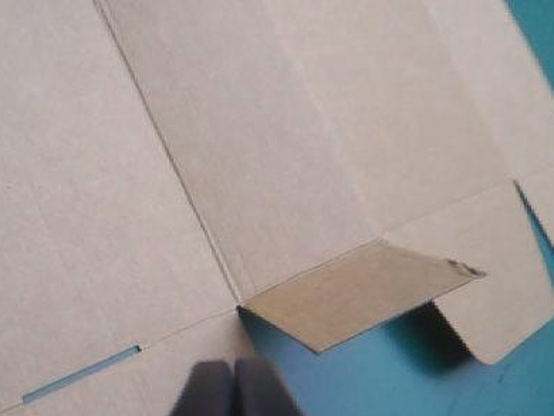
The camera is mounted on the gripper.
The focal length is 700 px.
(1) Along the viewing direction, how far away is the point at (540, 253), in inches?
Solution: 20.8 in
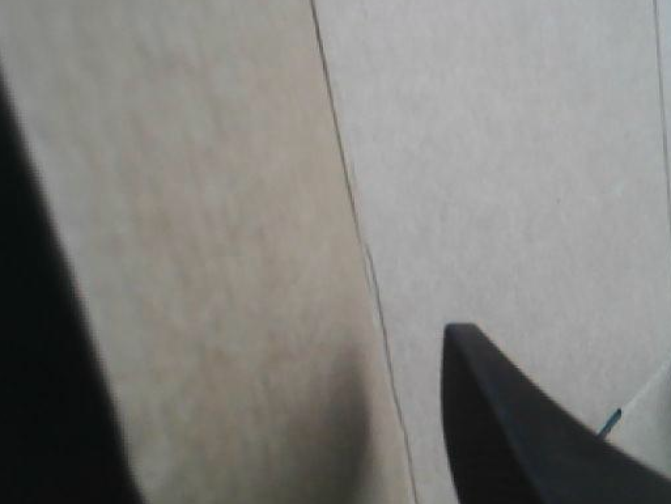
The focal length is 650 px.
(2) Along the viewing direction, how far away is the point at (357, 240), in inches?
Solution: 6.2 in
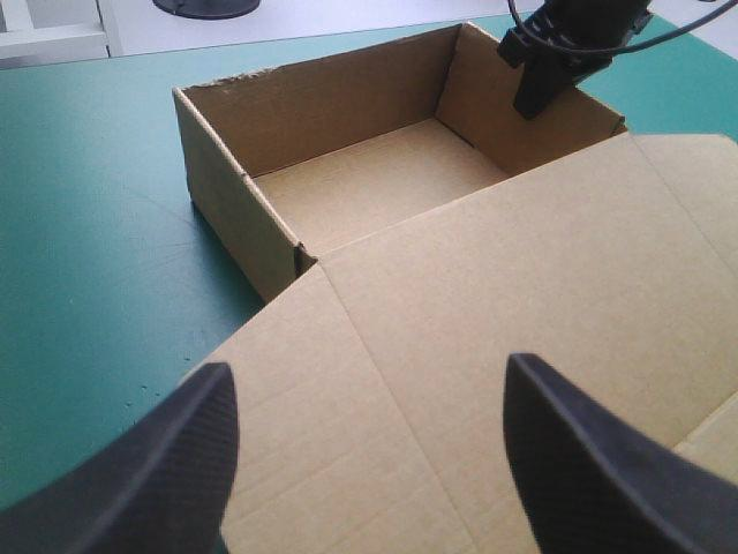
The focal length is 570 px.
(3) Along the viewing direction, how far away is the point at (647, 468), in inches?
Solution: 3.0 in
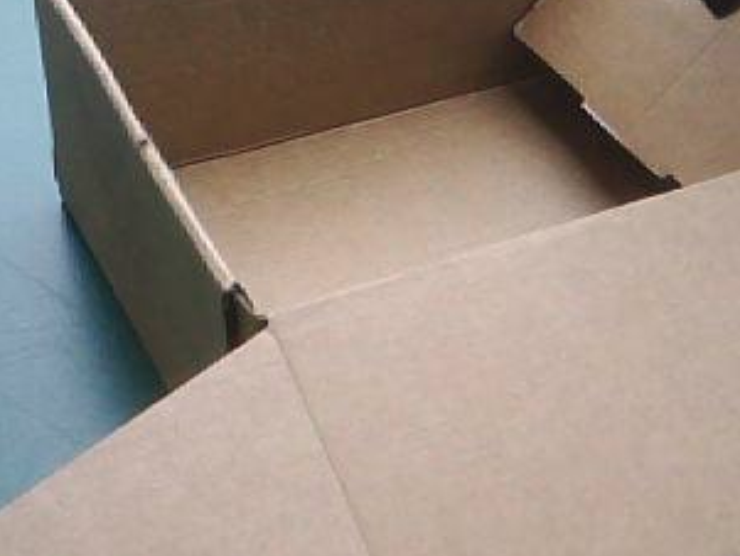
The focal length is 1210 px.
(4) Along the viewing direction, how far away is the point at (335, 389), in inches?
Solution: 12.2 in
